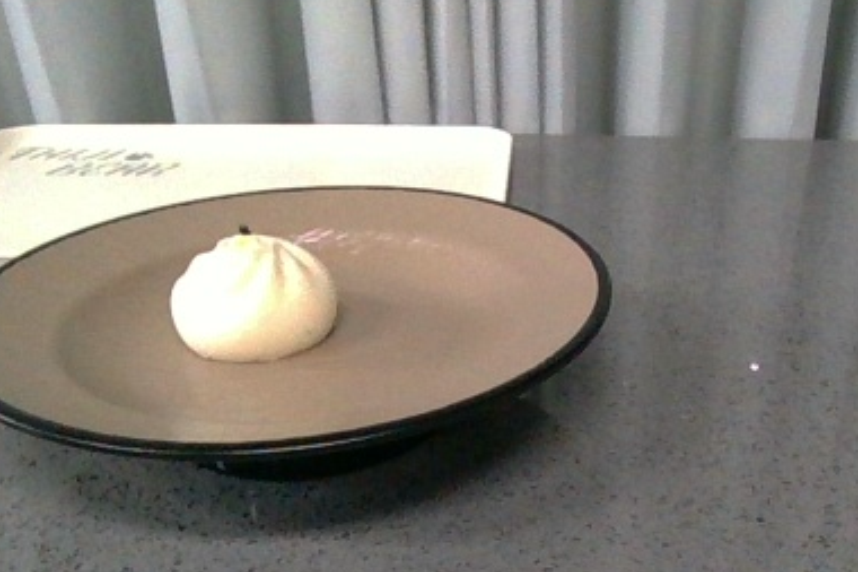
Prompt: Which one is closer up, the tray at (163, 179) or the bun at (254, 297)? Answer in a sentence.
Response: Comparing how far the tray at (163, 179) and the bun at (254, 297) are from the camera, the nearer is the bun.

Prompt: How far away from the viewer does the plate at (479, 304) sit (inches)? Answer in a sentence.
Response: The z-distance from the camera to the plate at (479, 304) is 14.1 in.

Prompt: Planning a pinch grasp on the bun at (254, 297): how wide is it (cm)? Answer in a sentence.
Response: The bun at (254, 297) has a width of 5.7 cm.

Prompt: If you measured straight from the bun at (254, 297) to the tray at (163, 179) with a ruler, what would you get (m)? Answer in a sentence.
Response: The distance from the bun at (254, 297) to the tray at (163, 179) is 0.334 m.

